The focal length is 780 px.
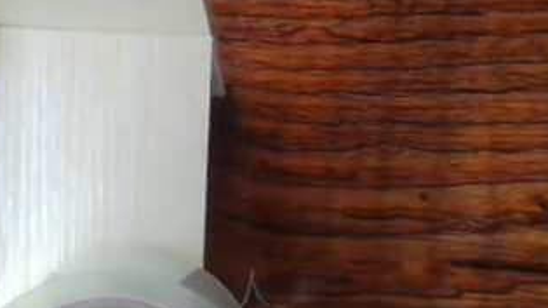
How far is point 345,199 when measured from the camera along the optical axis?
57.5 centimetres

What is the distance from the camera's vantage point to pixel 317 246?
57.3 centimetres

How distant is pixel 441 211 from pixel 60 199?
0.339 metres

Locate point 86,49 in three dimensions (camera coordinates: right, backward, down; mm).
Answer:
(-74, -310, -41)

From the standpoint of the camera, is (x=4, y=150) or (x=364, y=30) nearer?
(x=4, y=150)

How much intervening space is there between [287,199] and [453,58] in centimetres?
15.9

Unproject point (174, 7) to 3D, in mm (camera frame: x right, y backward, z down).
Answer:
(-32, -257, -48)

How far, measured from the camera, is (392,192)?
22.67 inches

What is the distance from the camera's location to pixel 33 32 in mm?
309

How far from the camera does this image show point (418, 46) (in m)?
0.579

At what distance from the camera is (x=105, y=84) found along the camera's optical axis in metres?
0.310

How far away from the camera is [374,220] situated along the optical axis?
0.575 metres

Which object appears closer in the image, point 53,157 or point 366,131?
point 53,157

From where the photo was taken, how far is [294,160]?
57.4 cm

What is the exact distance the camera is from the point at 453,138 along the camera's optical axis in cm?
57.8

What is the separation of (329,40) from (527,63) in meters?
0.146

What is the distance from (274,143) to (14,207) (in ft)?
0.936

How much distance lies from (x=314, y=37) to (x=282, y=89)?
0.044 metres

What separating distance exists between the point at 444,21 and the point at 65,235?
365mm

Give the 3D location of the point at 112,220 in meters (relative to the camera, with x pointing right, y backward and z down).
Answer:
(-0.064, -0.310, 0.026)
